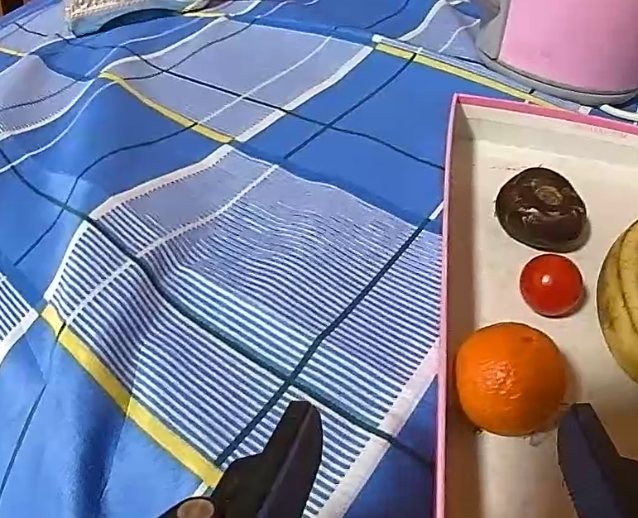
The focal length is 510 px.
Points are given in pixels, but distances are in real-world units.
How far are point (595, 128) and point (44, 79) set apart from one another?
1.480 feet

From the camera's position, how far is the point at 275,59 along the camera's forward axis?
1.262 ft

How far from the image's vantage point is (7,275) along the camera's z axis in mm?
234

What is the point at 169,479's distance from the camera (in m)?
0.159

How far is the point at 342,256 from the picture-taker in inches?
9.04

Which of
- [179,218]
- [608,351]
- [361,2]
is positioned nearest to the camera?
[608,351]

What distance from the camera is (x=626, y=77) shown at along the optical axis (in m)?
0.310

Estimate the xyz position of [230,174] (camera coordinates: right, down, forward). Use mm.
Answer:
(-51, -47, 280)

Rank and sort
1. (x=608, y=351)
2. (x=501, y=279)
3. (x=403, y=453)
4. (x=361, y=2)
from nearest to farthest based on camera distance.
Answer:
(x=403, y=453) < (x=608, y=351) < (x=501, y=279) < (x=361, y=2)

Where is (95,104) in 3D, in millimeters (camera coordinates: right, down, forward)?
(-165, -108, 330)

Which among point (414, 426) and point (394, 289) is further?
point (394, 289)

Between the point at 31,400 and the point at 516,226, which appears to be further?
the point at 516,226

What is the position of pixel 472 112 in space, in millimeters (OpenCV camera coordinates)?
(87, -87, 280)

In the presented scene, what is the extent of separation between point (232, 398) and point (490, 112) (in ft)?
0.697

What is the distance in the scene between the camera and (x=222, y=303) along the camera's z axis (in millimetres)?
211

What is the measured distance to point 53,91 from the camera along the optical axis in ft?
1.242

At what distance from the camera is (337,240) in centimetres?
23.6

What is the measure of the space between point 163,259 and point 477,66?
0.926 ft

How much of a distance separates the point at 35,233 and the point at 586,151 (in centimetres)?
32.5

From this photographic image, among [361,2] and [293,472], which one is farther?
[361,2]

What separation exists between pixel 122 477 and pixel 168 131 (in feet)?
0.716

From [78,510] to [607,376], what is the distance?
0.689ft

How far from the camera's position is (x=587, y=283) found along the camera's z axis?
0.208 meters
